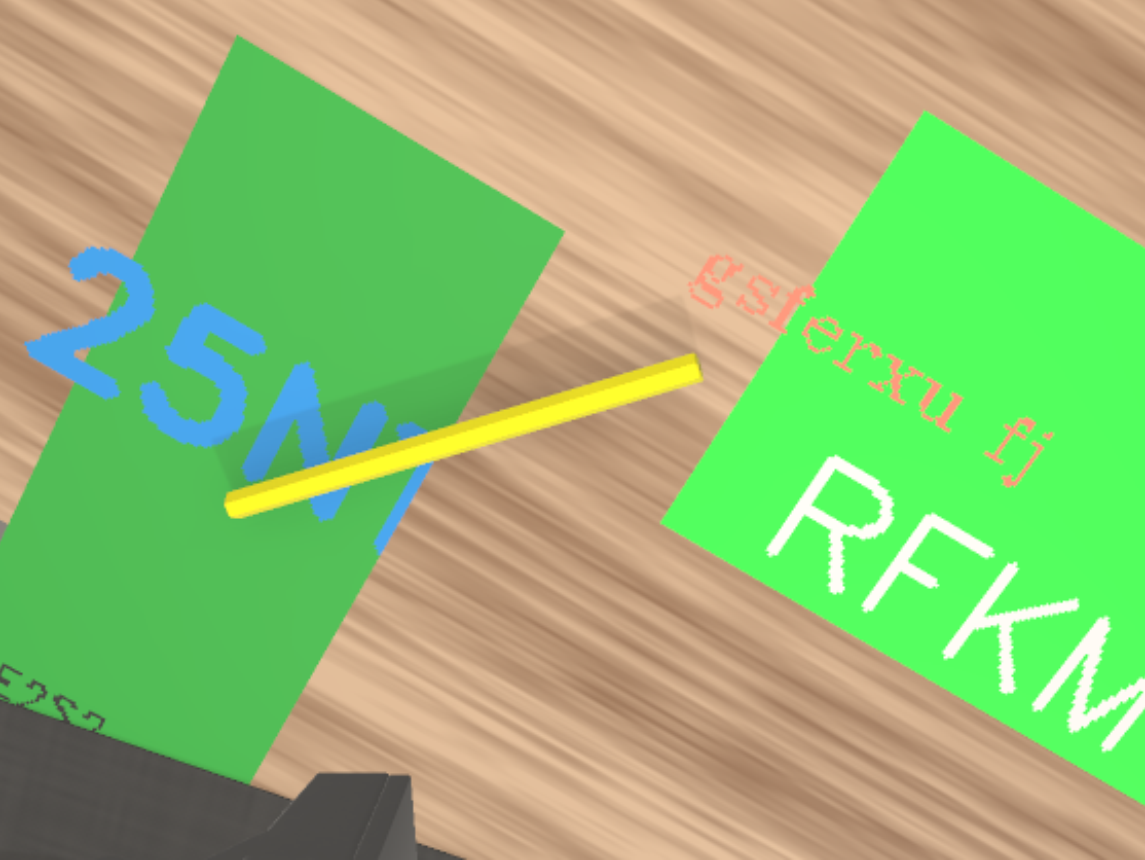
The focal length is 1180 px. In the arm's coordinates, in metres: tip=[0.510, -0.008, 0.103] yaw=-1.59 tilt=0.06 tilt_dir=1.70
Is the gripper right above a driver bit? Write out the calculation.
Driver bit: at (465, 437)
Spot straight below the gripper: (784, 580)
Error right in the picture: about -0.047 m
Error up in the picture: about 0.024 m
Picture right, in the arm's axes = (cos(yaw), sin(yaw)) = (cos(-1.59), sin(-1.59)) = (-0.019, -1.000)
Picture up, in the arm's axes = (-sin(yaw), cos(yaw)) = (1.000, -0.019)
Move = error right * picture right + error up * picture up = -0.047 * (-0.019, -1.000) + 0.024 * (1.000, -0.019) = (0.025, 0.047) m
Goal = tip + move = (0.510, -0.008) + (0.025, 0.047) = (0.535, 0.039) m
Distance to move = sqrt(0.025^2 + 0.047^2) = 0.053 m
Lined up (within 0.02 m)? 0.053 >= 0.02, so no
